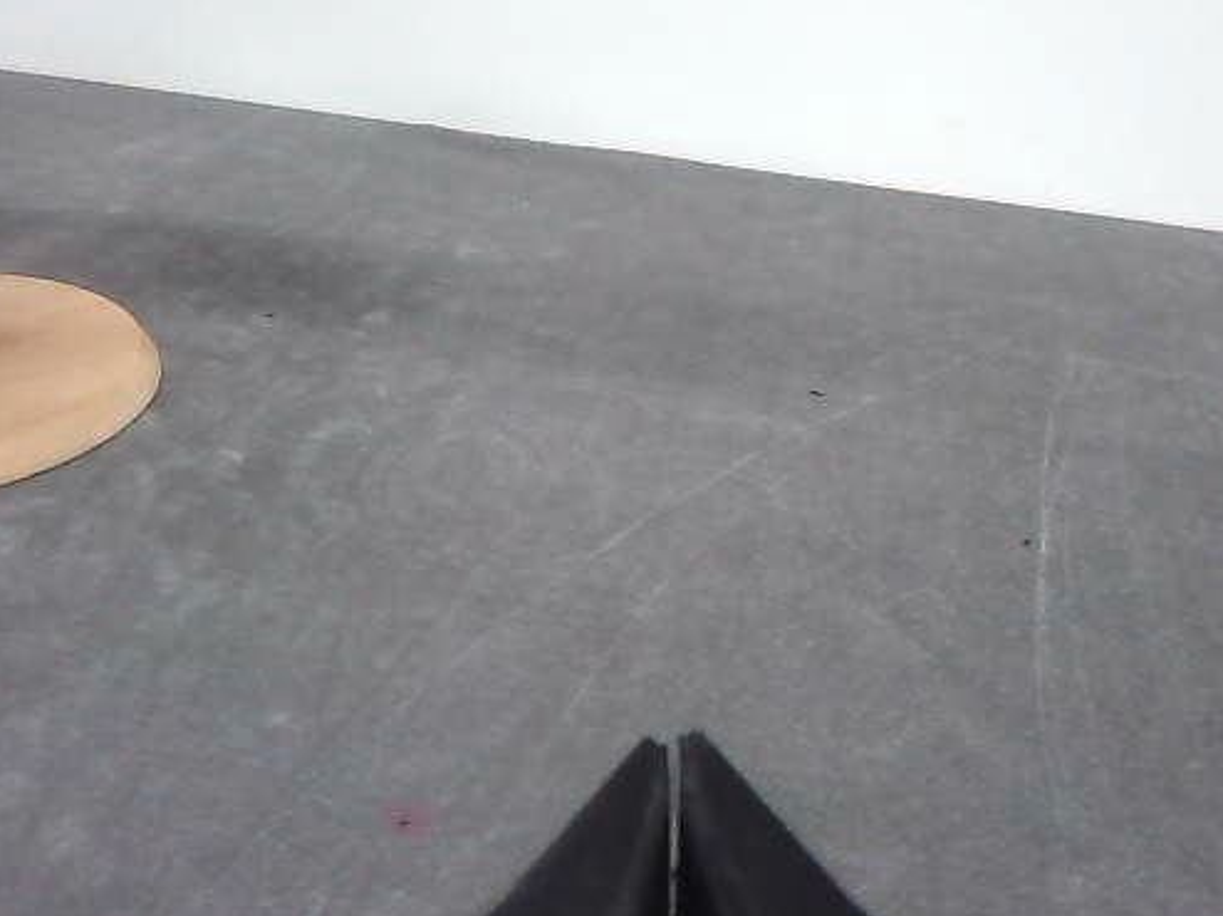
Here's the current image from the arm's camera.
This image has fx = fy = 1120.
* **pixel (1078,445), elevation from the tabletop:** 0 cm
